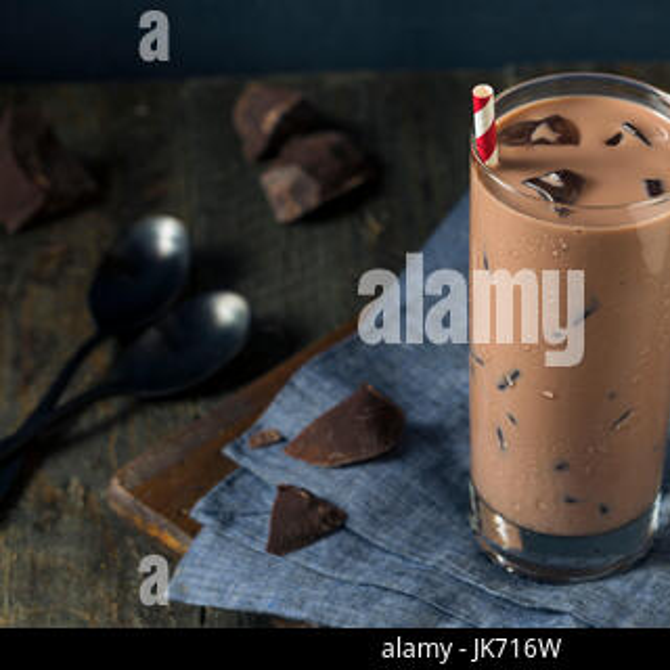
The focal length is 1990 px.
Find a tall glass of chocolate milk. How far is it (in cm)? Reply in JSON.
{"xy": [583, 317], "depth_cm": 55.8}
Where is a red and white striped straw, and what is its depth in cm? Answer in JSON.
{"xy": [484, 124], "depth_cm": 54.6}
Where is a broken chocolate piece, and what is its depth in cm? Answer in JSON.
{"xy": [350, 432], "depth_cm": 65.6}
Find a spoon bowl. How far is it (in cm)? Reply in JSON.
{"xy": [185, 346], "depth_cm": 71.5}
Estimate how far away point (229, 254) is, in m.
0.77
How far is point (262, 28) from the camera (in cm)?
87.5
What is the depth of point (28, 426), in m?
0.69
